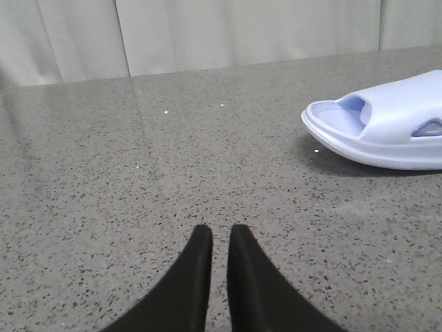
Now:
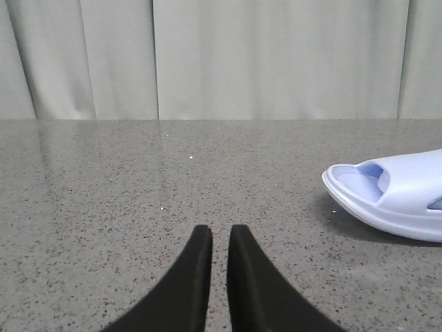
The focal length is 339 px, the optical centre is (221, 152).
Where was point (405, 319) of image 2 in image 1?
[393, 252]
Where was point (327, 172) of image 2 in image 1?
[306, 111]
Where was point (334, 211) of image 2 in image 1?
[316, 151]
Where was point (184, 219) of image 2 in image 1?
[162, 176]
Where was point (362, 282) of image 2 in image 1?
[347, 219]
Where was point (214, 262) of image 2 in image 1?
[194, 216]
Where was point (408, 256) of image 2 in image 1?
[394, 188]
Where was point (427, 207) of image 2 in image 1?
[412, 135]
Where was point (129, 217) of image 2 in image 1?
[103, 180]
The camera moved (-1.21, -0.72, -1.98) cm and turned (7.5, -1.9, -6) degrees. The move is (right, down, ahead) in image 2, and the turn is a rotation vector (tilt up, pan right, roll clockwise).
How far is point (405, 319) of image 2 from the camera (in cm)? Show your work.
Match in image 1: (393, 252)
Lens distortion: small
Without the rotation = (393, 252) rotated by (-7.5, 1.9, 6) degrees = (402, 324)
Parallax in y = 324 - 319 = 5 px, too small to triangulate
Depth by eye ≈ 20.8 cm
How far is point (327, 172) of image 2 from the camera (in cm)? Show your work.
Match in image 1: (306, 111)
Lens distortion: small
Without the rotation = (306, 111) rotated by (-7.5, 1.9, 6) degrees = (319, 165)
Parallax in x = 319 - 327 = -8 px, too small to triangulate
Depth by eye ≈ 31.5 cm
